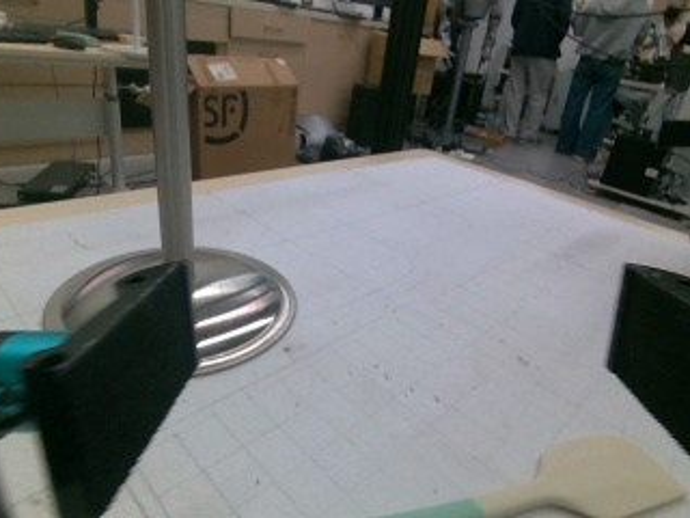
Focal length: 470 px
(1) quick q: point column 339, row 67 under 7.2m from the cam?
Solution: Yes.
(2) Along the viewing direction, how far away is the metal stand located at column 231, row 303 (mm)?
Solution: Around 298mm.
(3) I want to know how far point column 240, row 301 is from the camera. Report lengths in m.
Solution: Around 0.302m.
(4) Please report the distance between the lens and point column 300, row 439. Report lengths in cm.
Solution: Around 21.8cm.
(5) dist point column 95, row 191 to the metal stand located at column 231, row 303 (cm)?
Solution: Around 208.5cm.
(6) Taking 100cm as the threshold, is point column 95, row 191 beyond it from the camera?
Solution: Yes.
